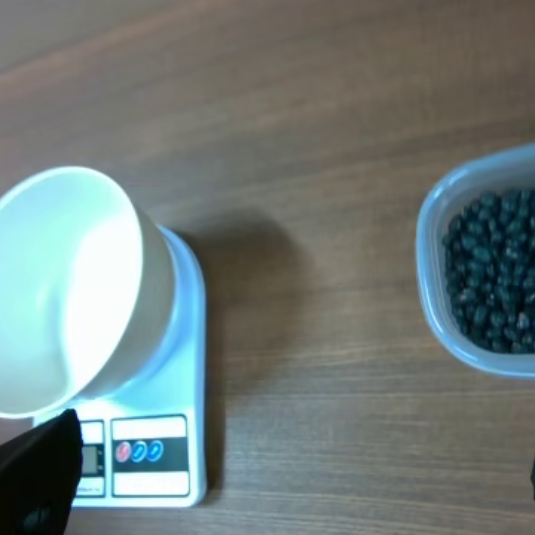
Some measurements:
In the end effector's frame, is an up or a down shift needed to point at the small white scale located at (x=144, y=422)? down
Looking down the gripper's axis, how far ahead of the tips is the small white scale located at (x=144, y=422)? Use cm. 19.7
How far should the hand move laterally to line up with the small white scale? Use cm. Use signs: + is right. -12.5
